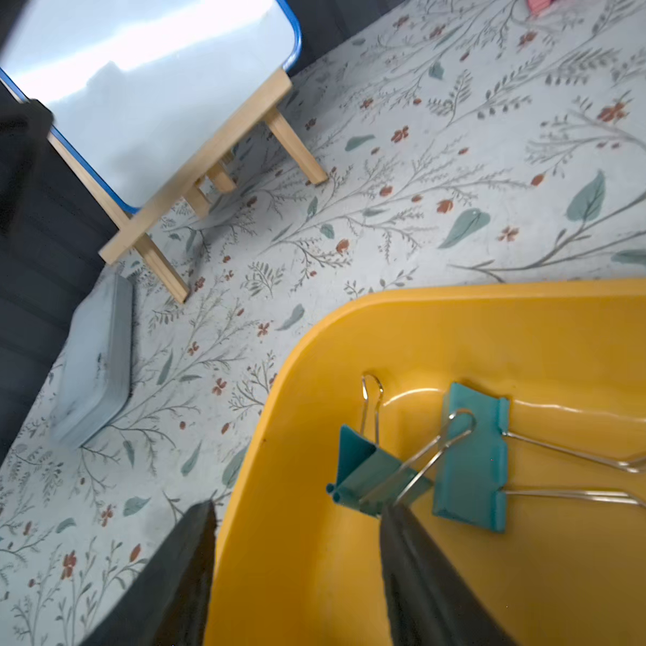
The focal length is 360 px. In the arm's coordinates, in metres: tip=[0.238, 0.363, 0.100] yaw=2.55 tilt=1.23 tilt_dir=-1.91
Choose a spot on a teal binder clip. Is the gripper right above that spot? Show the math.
Teal binder clip: pixel (469, 499)
Spot straight below the gripper: (431, 567)
Error right in the picture: about 0.026 m
Error up in the picture: about 0.019 m
Picture right, in the arm's axes = (cos(yaw), sin(yaw)) = (cos(2.55), sin(2.55)) = (-0.830, 0.558)
Picture up, in the arm's axes = (-sin(yaw), cos(yaw)) = (-0.558, -0.830)
Move = error right * picture right + error up * picture up = 0.026 * (-0.830, 0.558) + 0.019 * (-0.558, -0.830) = (-0.032, -0.001) m
Goal = tip + move = (0.238, 0.363) + (-0.032, -0.001) = (0.206, 0.362) m
Distance to move = sqrt((-0.032)^2 + (-0.001)^2) = 0.032 m
Lined up (within 0.02 m)? 0.032 >= 0.02, so no
